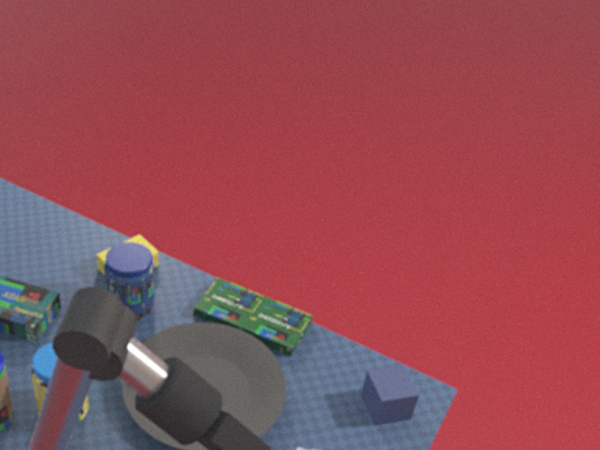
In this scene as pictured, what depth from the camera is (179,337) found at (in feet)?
4.138

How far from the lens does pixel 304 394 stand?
4.018 feet

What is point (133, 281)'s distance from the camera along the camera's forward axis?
123.6 cm

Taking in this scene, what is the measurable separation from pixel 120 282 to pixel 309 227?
1506mm

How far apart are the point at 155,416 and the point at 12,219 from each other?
861 mm

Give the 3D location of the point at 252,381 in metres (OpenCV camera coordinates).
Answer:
(-0.076, 0.251, 1.223)

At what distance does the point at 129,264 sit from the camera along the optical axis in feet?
4.067

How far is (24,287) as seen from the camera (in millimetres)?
1274

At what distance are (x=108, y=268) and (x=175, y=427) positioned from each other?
0.539m

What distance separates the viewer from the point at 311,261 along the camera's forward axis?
2.561m

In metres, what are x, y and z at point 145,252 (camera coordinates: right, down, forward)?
(-0.259, 0.046, 1.267)

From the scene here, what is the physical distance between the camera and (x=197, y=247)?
2546mm

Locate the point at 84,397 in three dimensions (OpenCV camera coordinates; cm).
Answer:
(-21.8, 17.5, 75.6)

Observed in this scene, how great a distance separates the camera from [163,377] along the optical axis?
74.7cm

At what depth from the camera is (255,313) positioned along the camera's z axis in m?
1.321

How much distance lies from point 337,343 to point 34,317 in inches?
20.14
